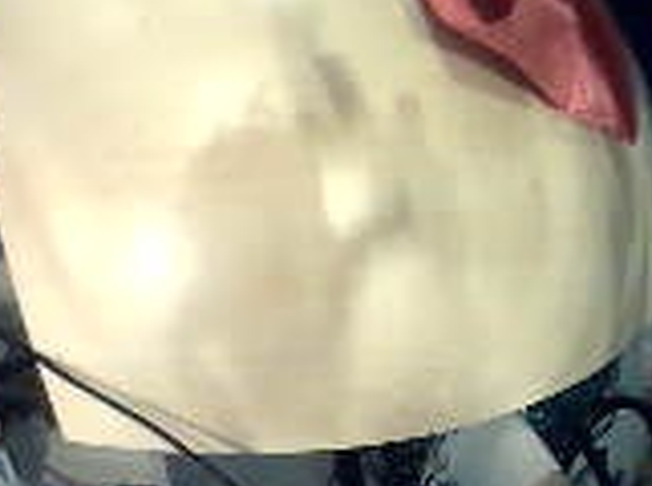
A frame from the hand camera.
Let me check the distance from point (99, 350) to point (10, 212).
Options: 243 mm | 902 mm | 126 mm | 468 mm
126 mm

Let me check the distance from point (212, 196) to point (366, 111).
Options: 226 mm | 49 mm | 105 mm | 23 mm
105 mm

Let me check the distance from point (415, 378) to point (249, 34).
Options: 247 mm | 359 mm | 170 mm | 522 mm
247 mm

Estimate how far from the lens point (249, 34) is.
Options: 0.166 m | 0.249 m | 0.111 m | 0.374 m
0.166 m

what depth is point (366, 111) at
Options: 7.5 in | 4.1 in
7.5 in

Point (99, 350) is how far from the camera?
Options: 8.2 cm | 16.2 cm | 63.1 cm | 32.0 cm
16.2 cm

